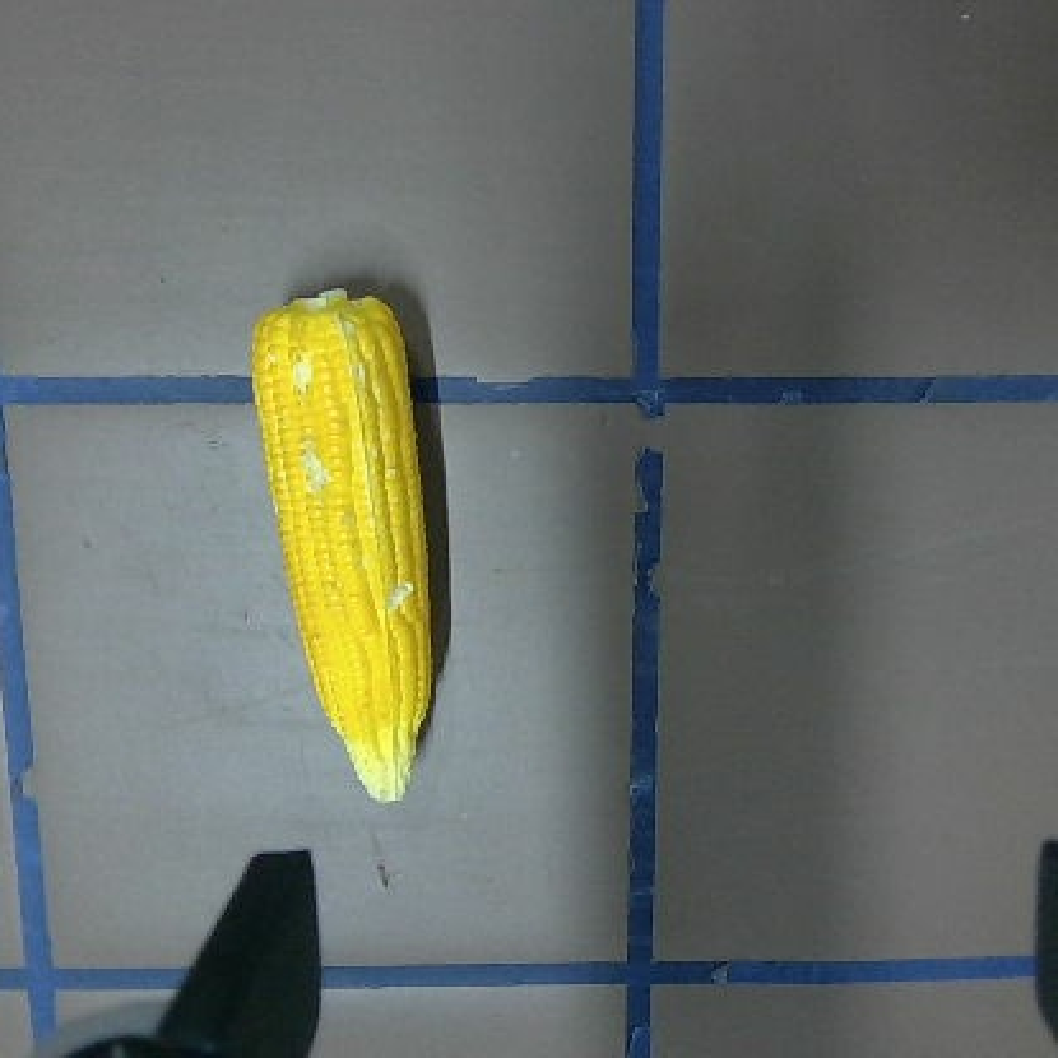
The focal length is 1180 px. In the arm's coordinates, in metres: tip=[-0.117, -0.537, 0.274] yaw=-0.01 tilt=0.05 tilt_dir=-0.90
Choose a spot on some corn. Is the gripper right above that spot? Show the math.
Corn: pixel (327, 355)
Spot straight below the gripper: (589, 490)
Error right in the picture ≈ -0.085 m
Error up in the picture ≈ 0.056 m
Picture right, in the arm's axes = (cos(yaw), sin(yaw)) = (cos(-0.01), sin(-0.01)) = (1.000, -0.010)
Picture up, in the arm's axes = (-sin(yaw), cos(yaw)) = (0.010, 1.000)
Move = error right × picture right + error up × picture up = -0.085 × (1.000, -0.010) + 0.056 × (0.010, 1.000) = (-0.084, 0.057) m
New position = tip + move = (-0.117, -0.537) + (-0.084, 0.057) = (-0.201, -0.480) m
Length of the move = √((-0.084)² + 0.057²) = 0.102 m
Lined up (within 0.02 m)? 0.102 ≥ 0.02, so no
